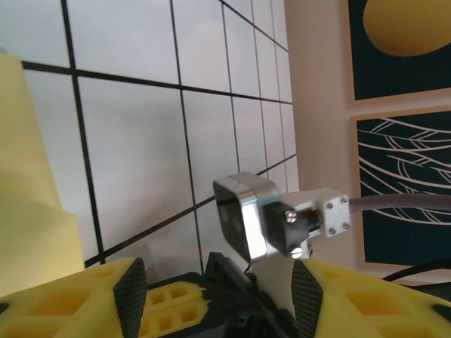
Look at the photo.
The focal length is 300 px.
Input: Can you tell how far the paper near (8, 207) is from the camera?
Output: approx. 12 cm
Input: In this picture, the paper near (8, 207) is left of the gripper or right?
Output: left
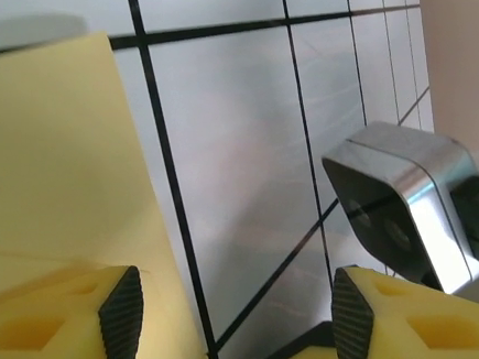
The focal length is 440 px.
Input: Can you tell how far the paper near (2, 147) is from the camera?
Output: approx. 8 cm
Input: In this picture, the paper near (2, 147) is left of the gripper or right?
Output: left
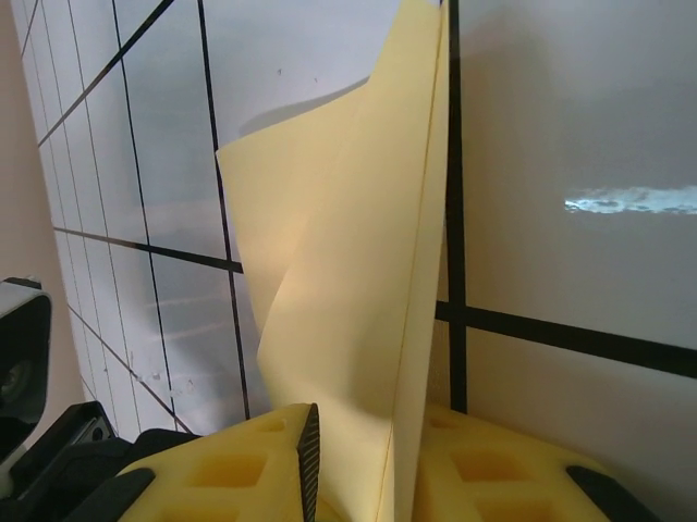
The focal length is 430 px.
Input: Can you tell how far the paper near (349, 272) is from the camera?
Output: approx. 9 cm
